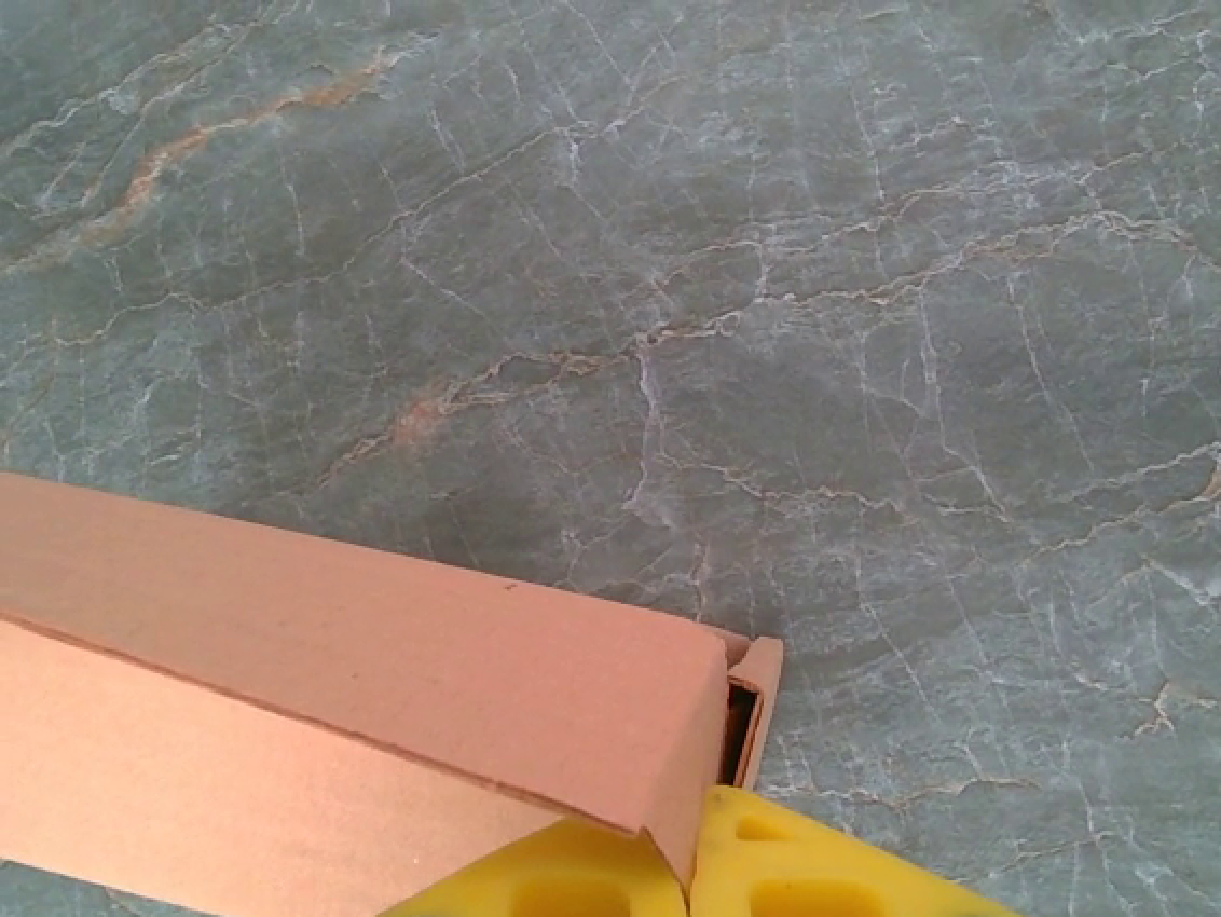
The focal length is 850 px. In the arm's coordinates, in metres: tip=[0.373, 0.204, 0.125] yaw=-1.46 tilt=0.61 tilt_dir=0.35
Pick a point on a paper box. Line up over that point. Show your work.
Paper box: pixel (367, 648)
Going straight down, the gripper lands at: (776, 721)
Gap right in the picture ≈ -0.034 m
Gap up in the picture ≈ 0.020 m
Picture right, in the arm's axes = (cos(yaw), sin(yaw)) = (cos(-1.46), sin(-1.46)) = (0.111, -0.994)
Picture up, in the arm's axes = (-sin(yaw), cos(yaw)) = (0.994, 0.111)
Move = gap right × picture right + gap up × picture up = -0.034 × (0.111, -0.994) + 0.020 × (0.994, 0.111) = (0.016, 0.036) m
Goal = tip + move = (0.373, 0.204) + (0.016, 0.036) = (0.389, 0.240) m
Length of the move = √(0.016² + 0.036²) = 0.039 m
Lined up before the move (within 0.02 m)? 0.039 ≥ 0.02, so no
